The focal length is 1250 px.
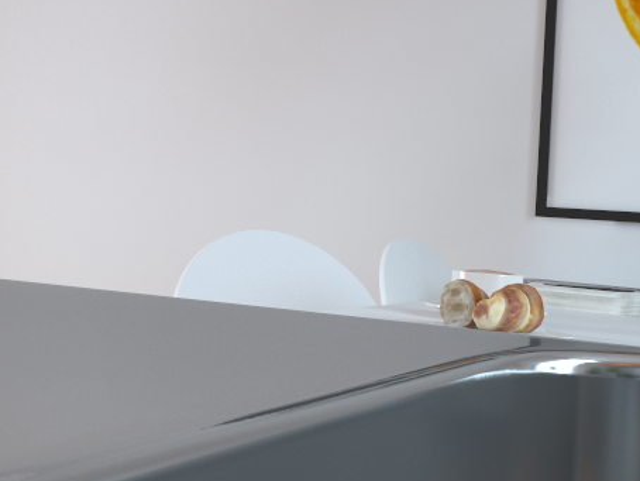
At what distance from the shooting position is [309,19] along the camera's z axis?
2867 mm

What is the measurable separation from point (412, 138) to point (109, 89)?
2.61ft

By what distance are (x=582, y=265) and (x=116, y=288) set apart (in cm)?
111

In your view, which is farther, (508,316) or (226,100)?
(226,100)

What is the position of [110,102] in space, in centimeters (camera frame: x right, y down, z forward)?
(-52, -34, 306)

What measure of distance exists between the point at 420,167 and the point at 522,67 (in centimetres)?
30

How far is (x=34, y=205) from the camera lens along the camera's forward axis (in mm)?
3145

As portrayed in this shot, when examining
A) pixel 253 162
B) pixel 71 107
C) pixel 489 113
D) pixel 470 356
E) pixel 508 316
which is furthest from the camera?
pixel 71 107

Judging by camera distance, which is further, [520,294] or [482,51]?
[482,51]

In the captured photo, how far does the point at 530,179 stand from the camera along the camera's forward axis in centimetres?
268

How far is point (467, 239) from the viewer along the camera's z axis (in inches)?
107

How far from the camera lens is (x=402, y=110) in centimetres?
278

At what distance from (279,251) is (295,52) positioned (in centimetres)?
103

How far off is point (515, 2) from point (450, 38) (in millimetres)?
157

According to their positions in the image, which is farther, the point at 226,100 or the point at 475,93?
the point at 226,100

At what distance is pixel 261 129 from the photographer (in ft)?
9.54

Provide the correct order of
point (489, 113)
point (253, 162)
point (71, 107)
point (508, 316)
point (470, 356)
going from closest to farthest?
point (470, 356)
point (508, 316)
point (489, 113)
point (253, 162)
point (71, 107)

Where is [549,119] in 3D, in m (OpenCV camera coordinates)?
(0.47, -0.25, 2.65)

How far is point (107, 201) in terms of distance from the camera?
306cm

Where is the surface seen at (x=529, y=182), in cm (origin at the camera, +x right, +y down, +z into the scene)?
(43, -12, 268)

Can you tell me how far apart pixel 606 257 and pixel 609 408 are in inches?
96.4

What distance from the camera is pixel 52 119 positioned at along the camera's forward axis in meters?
3.13

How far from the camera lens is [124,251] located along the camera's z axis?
3.04 meters
